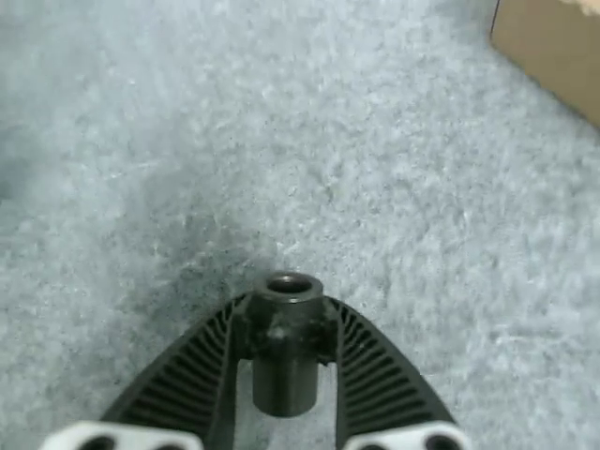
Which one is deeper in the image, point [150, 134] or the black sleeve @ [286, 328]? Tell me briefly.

Point [150, 134] is more distant.

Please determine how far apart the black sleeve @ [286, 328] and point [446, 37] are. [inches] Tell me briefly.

About 7.8 inches apart.

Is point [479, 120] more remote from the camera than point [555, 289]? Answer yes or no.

Yes

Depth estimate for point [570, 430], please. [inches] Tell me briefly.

Maybe 5.7 inches.

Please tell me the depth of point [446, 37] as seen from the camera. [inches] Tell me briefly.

9.1 inches, roughly.

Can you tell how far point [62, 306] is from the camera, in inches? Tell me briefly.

About 7.9 inches.

